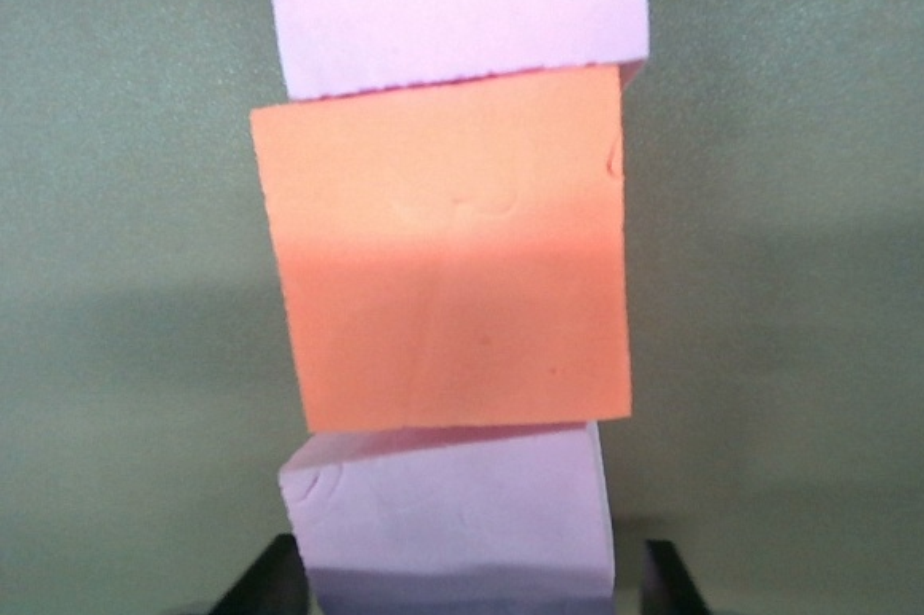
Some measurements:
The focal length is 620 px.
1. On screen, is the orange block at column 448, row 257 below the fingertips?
No.
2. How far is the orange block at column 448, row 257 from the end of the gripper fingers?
The distance separating the orange block at column 448, row 257 from the fingertips is 9.8 centimetres.
